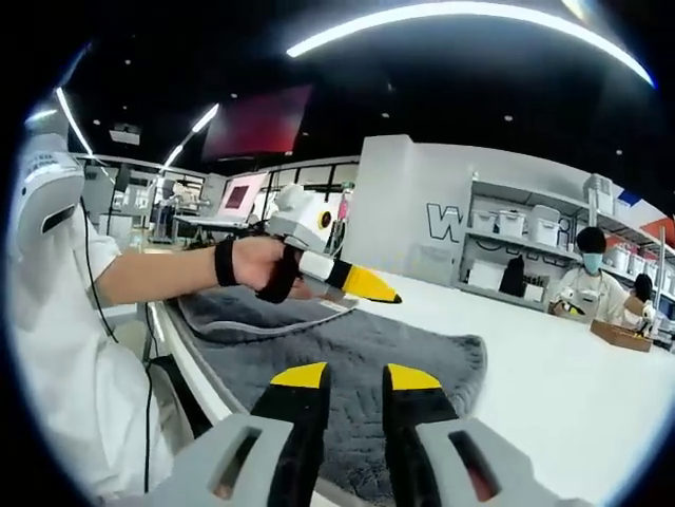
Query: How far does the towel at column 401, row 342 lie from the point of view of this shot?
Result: The towel at column 401, row 342 sits about 0.31 m away.
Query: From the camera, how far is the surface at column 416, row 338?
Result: Roughly 0.33 m from the viewpoint.
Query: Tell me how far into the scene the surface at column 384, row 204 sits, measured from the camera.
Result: It's roughly 2.97 m from the lens.
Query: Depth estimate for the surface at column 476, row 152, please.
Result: 2.45 m from the camera.
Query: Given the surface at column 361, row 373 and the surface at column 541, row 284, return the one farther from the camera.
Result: The surface at column 541, row 284 lies farther out.
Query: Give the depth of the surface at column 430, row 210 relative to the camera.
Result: That's 2.82 m.
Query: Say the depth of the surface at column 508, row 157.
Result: 2.20 m, roughly.
